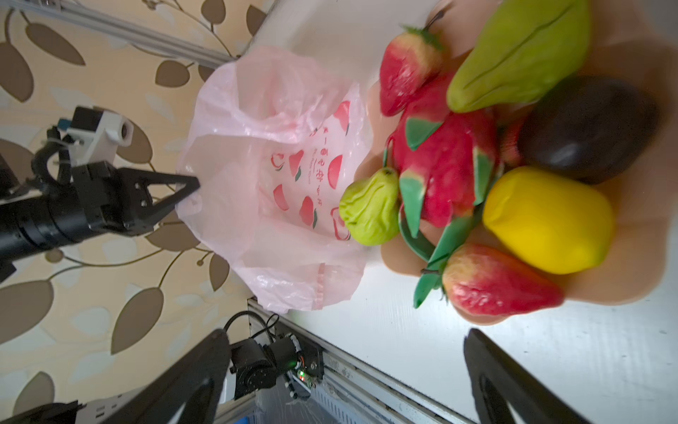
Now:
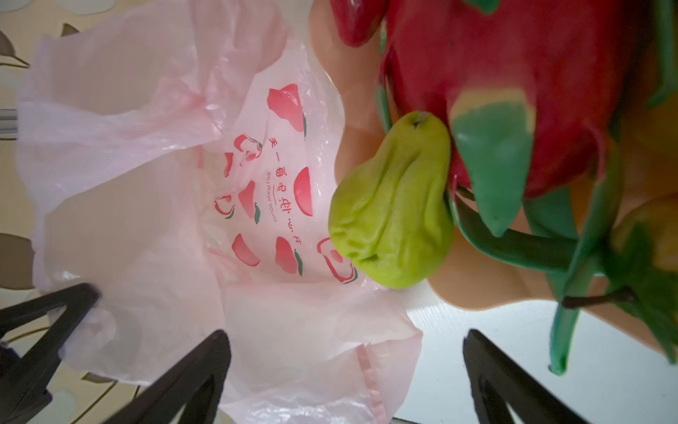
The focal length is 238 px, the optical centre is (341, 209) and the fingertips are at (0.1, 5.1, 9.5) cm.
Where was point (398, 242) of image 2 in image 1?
[367, 219]
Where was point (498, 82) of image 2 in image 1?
[418, 171]
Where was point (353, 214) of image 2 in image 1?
[353, 199]
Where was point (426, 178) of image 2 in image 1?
[384, 197]
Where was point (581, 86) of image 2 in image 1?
[449, 186]
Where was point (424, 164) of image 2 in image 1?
[384, 191]
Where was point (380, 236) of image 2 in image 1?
[360, 214]
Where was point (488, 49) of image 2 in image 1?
[419, 162]
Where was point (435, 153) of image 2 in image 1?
[389, 188]
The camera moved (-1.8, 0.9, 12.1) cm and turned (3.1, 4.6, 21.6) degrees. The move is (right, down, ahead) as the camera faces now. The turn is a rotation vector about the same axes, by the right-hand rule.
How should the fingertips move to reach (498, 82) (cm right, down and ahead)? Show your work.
In image 1: (418, 171)
Lens distortion: small
With the camera's turn undone = (418, 171) rotated by (-3.1, -4.6, -21.6) degrees = (381, 163)
Disparity in x = 381 - 498 = -117 px
Pixels from centre = 381 - 341 = 40 px
Depth = (focal length * move right - pixels from centre * move ahead) / disparity = (238 * (-1.8) - 40 * 12.1) / (-117) = (-428.4 - 484) / (-117) = -912.4 / (-117) = 7.8 cm
Right of the camera ≈ 5.2 cm
Down from the camera ≈ -3.9 cm
Offset = (right, down, depth) - fingertips = (5.2, -3.9, 7.8) - (0.1, 5.1, 9.5) = (5.1, -9.0, -1.7) cm
Between the fingers? no
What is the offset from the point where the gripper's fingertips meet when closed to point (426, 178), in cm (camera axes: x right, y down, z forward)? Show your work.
In image 1: (384, 197)
Lens distortion: small
With the camera's turn undone = (384, 197) rotated by (-3.1, -4.6, -21.6) degrees = (360, 198)
Disparity in x = 360 - 426 = -66 px
Pixels from centre = 360 - 341 = 19 px
Depth = (focal length * move right - pixels from centre * move ahead) / disparity = (238 * (-1.8) - 19 * 12.1) / (-66) = (-428.4 - 229.9) / (-66) = -658.3 / (-66) = 10.0 cm
Right of the camera = (x - centre x) * depth / focal length = (426 - 341) * 10.0 / 238 = 3.6 cm
Down from the camera = (y - centre y) * depth / focal length = (178 - 209) * 10.0 / 238 = -1.3 cm
Offset = (right, down, depth) - fingertips = (3.6, -1.3, 10.0) - (0.1, 5.1, 9.5) = (3.5, -6.4, 0.5) cm
Between the fingers? no
